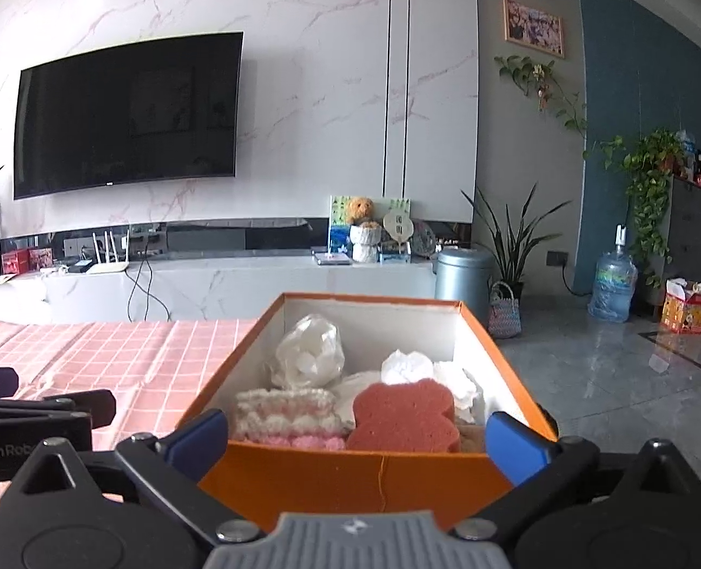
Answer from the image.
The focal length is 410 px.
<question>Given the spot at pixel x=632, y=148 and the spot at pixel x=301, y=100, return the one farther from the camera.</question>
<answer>The spot at pixel x=632, y=148.</answer>
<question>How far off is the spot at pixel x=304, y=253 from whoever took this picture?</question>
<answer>Approximately 1.90 meters.</answer>
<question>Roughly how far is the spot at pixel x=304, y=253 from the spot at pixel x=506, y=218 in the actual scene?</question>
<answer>Approximately 1.08 meters.</answer>
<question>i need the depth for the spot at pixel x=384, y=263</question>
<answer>Approximately 1.75 meters.</answer>
